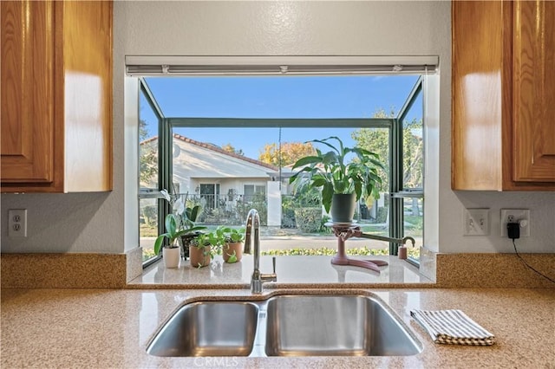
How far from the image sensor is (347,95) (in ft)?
5.83

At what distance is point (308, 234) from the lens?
1827 millimetres

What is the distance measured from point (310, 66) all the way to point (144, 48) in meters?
0.71

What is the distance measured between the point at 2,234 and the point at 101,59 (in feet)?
2.72

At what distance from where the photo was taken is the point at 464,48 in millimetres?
1229

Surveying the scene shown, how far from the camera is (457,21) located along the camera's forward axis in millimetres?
1273

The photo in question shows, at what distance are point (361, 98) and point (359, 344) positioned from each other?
127cm

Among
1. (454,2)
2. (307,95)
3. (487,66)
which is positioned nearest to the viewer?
(487,66)

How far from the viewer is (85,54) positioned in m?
1.11

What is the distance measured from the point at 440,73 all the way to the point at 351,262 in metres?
0.94

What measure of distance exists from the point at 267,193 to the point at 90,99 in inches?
39.4

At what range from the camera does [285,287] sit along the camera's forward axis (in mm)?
1267

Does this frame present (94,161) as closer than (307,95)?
Yes

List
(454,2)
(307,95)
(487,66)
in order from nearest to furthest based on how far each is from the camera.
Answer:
(487,66)
(454,2)
(307,95)

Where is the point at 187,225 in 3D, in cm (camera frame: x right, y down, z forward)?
(-48, 22, 165)

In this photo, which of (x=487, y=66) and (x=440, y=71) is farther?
(x=440, y=71)

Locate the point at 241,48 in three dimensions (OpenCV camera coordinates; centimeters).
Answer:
(-15, -58, 132)

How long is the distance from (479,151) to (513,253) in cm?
51

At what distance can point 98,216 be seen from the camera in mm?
1297

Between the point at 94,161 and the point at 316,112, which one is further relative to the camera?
the point at 316,112

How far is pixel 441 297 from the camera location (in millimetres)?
1179

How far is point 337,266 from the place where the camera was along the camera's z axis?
5.00 feet

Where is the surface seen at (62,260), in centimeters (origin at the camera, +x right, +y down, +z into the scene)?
(-88, 31, 127)
